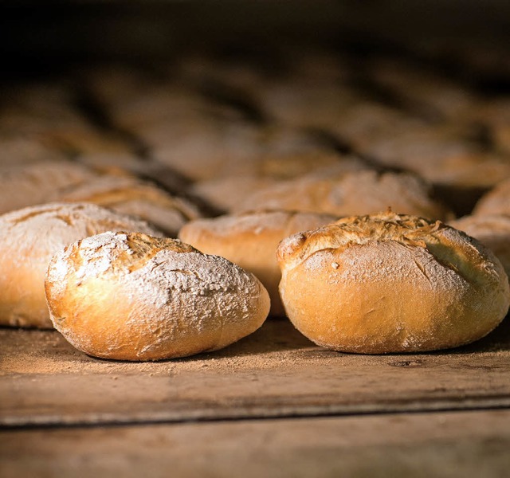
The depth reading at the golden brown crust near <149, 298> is 49.8 cm.
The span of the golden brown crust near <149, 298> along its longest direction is 11.0 cm.
